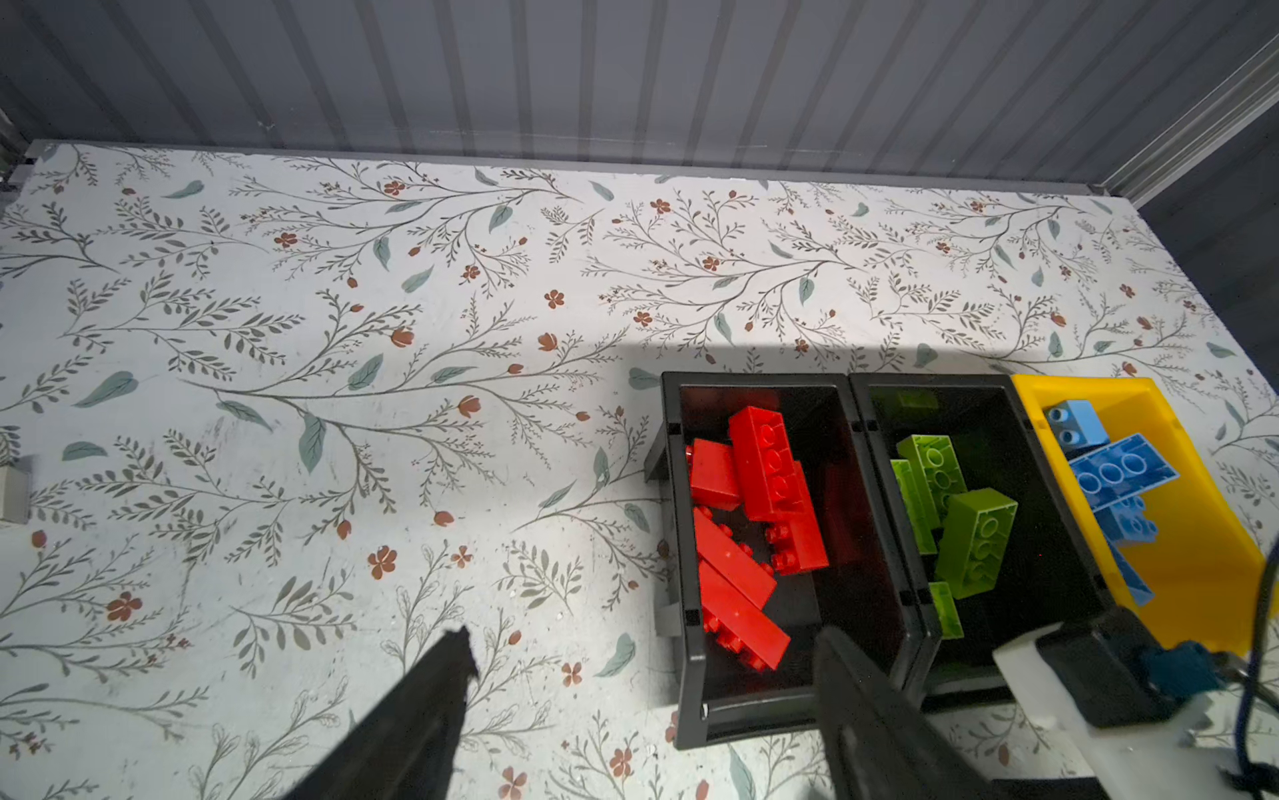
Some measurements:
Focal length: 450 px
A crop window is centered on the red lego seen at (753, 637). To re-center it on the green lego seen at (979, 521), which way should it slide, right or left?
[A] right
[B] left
A
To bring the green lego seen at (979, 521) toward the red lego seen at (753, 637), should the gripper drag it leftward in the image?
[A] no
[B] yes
B
